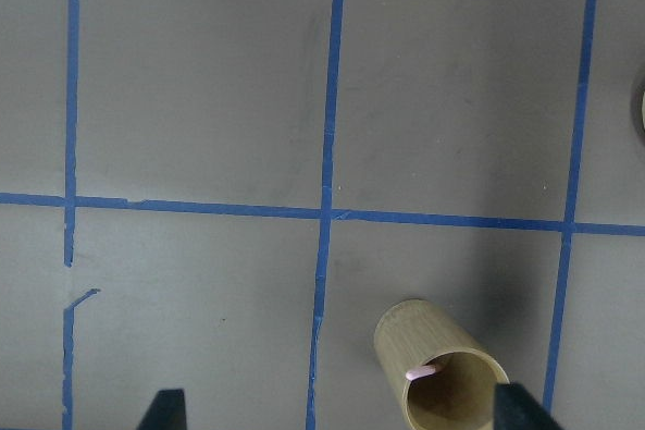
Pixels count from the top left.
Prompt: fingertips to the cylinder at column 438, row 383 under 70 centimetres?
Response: Yes

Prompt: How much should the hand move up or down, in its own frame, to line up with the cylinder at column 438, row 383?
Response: Down by 13.6 centimetres

